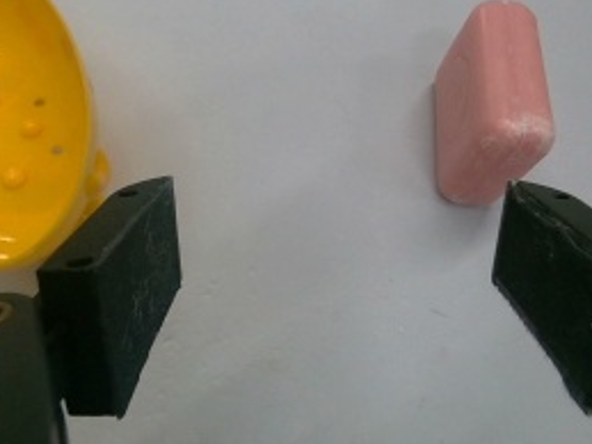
Prompt: how far is it the surface at (586, 145) to the soap near (490, 99)
I need it in inches.
Response: roughly 3.9 inches

Prompt: how far is it the surface at (120, 273) to the surface at (456, 349)
I need it in inches.
Response: roughly 5.9 inches

Prompt: how far is it the surface at (26, 138) to the surface at (76, 248)
I need it in inches.
Response: roughly 5.0 inches

Prompt: how far is it the surface at (330, 278) to the surface at (106, 385)
I need it in inches.
Response: roughly 5.1 inches

Prompt: Depth estimate for the soap near (490, 99), please. I need it in inches.
Response: roughly 7.3 inches

Prompt: Depth order question: does the surface at (26, 138) come after the surface at (76, 248) going away from the camera? True or false?
Response: true

Prompt: The surface at (330, 278) or the surface at (106, 385), farther from camera?
Response: the surface at (330, 278)

